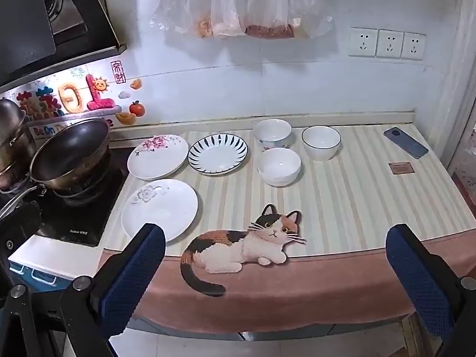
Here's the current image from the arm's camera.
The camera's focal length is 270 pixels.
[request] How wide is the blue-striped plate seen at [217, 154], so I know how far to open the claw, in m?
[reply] 0.181 m
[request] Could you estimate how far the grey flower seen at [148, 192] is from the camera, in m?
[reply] 0.664 m
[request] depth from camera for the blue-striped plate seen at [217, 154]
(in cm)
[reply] 79.2 cm
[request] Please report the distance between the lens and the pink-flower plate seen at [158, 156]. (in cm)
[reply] 79.4 cm
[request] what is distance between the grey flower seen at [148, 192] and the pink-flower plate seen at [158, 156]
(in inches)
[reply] 6.5 in
